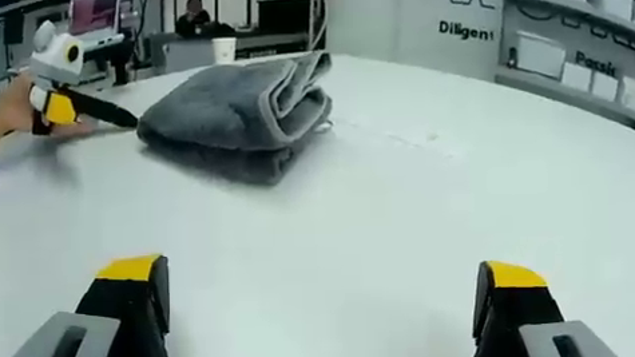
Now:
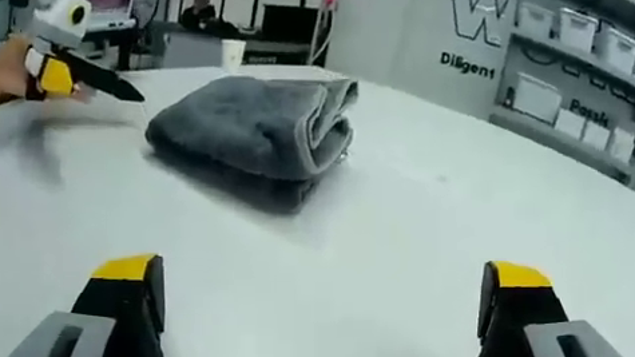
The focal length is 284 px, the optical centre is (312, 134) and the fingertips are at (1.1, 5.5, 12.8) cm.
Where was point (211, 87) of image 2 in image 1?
[193, 80]
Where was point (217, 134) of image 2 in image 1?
[194, 119]
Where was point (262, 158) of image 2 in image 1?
[235, 133]
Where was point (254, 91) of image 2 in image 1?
[231, 77]
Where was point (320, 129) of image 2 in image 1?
[289, 99]
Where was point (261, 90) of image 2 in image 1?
[237, 74]
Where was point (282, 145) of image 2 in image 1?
[251, 118]
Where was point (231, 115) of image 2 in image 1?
[207, 101]
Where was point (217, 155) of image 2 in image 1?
[194, 138]
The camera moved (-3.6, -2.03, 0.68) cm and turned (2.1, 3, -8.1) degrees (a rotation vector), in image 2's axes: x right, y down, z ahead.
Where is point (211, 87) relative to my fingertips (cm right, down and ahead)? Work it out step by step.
Match in image 1: (193, 80)
Lens distortion: too large to triangulate
Estimated depth ≈ 29.5 cm
Right of the camera ≈ -11.1 cm
Down from the camera ≈ -5.2 cm
Offset = (right, down, depth) - fingertips = (-11.1, -5.2, 29.5) - (1.1, 5.5, 12.8) = (-12.2, -10.7, 16.7) cm
If I closed now, would that point be between the fingertips? no
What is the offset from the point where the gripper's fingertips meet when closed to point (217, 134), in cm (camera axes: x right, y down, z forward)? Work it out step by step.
Match in image 1: (194, 119)
Lens distortion: too large to triangulate
Estimated depth ≈ 23.2 cm
Right of the camera ≈ -8.1 cm
Down from the camera ≈ 0.0 cm
Offset = (right, down, depth) - fingertips = (-8.1, 0.0, 23.2) - (1.1, 5.5, 12.8) = (-9.2, -5.5, 10.4) cm
If I closed now, would that point be between the fingertips? no
